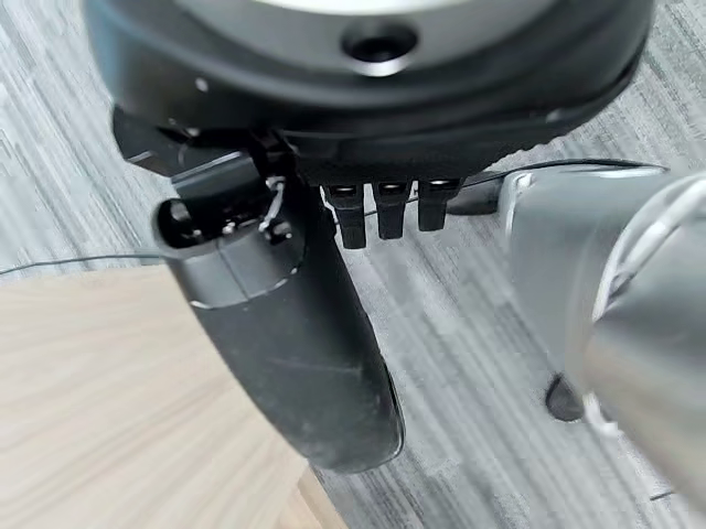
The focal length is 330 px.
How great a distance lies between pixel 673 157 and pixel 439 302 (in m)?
0.389

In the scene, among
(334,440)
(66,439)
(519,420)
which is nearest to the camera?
(334,440)

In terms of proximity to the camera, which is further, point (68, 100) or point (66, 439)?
point (68, 100)

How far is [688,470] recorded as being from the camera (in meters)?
0.113

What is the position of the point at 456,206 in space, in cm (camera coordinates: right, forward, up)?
(16.5, 52.8, 10.8)

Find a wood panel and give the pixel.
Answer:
(110, 407)

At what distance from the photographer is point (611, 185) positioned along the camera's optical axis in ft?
0.637

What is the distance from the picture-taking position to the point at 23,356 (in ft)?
1.079

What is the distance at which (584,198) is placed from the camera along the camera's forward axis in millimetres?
211

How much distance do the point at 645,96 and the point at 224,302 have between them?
64.3 cm

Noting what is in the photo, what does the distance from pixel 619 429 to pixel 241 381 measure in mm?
185

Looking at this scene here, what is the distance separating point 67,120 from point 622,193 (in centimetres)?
90.3

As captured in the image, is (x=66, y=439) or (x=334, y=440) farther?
(x=66, y=439)

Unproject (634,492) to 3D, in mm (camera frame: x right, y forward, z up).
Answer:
(473, 549, -365)

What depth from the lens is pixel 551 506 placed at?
0.579 metres

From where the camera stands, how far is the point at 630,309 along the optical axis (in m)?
0.143

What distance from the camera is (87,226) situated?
68.9 cm

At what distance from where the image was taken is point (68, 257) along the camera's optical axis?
71.0cm
